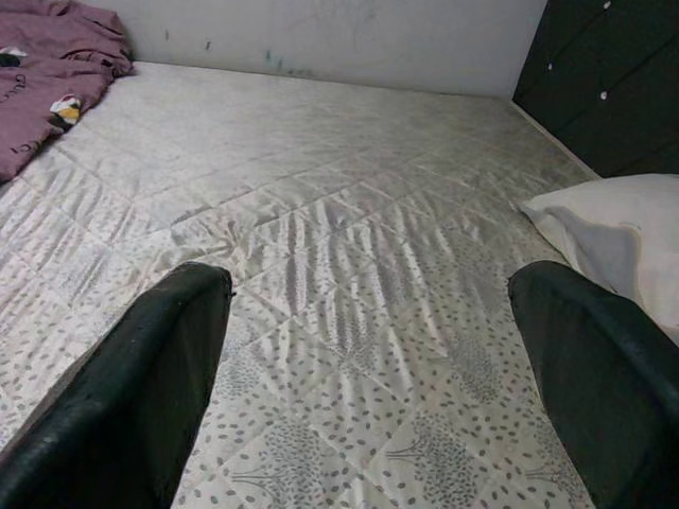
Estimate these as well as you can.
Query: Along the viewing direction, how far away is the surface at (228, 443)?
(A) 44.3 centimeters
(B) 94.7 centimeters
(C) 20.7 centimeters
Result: A
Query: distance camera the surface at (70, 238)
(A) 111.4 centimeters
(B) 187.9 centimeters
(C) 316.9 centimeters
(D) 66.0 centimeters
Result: D
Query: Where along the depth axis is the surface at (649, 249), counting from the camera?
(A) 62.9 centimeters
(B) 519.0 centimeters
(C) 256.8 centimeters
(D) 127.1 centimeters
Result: A
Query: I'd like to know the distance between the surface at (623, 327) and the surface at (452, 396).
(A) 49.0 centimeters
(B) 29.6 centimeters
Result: A
